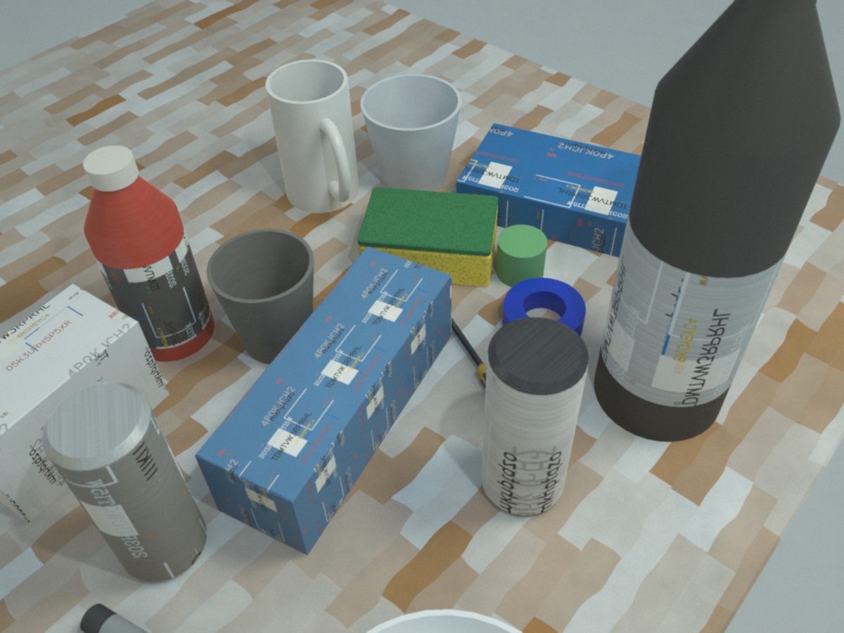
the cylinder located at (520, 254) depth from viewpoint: 62 cm
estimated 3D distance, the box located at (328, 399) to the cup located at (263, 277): 15 cm
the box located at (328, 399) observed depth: 49 cm
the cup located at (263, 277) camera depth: 60 cm
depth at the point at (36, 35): 257 cm
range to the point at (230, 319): 56 cm
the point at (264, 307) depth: 53 cm
